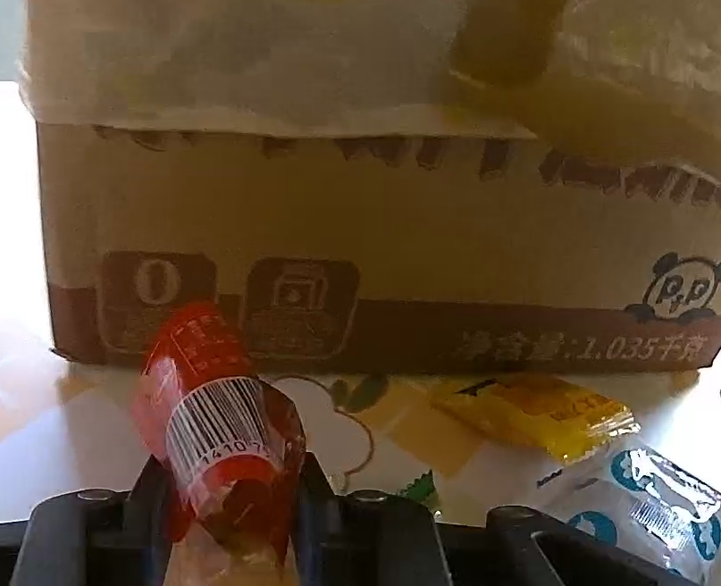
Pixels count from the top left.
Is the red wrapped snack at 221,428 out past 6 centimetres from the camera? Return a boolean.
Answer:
true
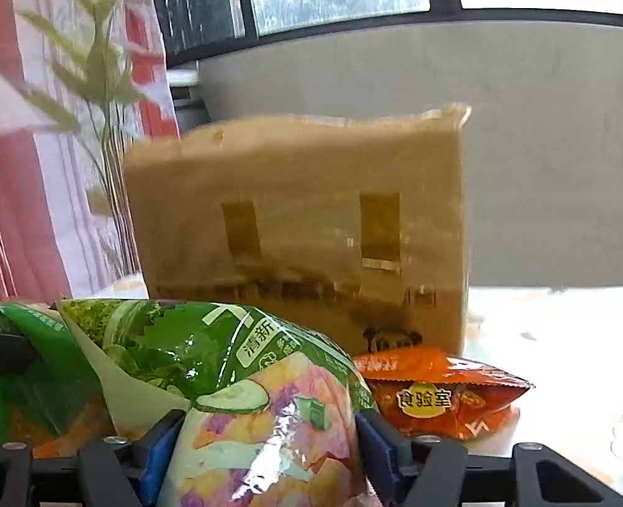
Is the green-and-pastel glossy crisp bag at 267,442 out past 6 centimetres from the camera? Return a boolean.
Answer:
true
